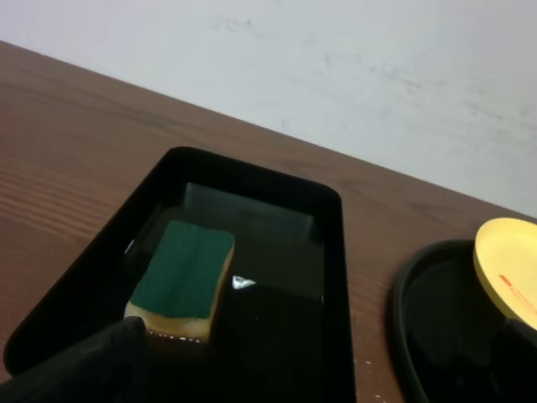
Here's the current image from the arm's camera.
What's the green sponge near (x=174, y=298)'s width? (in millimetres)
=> 54
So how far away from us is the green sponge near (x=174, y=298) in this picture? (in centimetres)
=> 25.4
